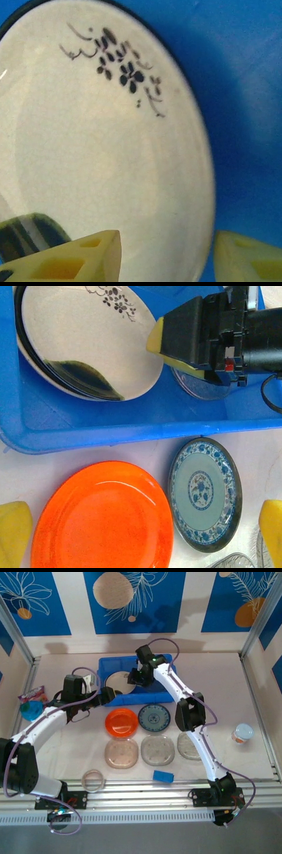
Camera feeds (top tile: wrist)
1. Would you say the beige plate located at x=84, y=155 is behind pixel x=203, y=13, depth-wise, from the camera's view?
Yes
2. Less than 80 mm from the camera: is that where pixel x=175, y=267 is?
No
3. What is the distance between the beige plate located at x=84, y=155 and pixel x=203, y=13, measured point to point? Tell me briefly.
84 mm
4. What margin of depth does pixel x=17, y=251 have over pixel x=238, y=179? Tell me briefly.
My estimate is 45 mm.
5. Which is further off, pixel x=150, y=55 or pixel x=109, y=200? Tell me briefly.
Farther: pixel x=109, y=200
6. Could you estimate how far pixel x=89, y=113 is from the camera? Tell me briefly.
Its depth is about 127 mm.
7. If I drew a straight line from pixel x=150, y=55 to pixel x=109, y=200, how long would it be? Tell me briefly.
Straight line: 69 mm.
